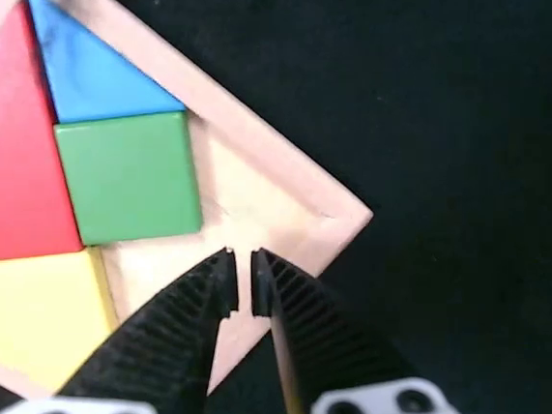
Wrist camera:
dist pixel (467, 327) to the green square located at (127, 177)?
A: 463 mm
B: 242 mm
C: 126 mm
C
What's the z-distance of the green square located at (127, 177) from the camera?
A: 69 mm
B: 129 mm
B
What's the camera depth reading for pixel (70, 321)?
A: 66 mm
B: 143 mm
B
Tell me how far into the scene pixel (527, 380) sits, measured from the camera.
A: 76 mm
B: 166 mm
B
Depth check: is pixel (467, 327) in front of pixel (71, 207) from the camera's point of view?
A: No
B: Yes
A
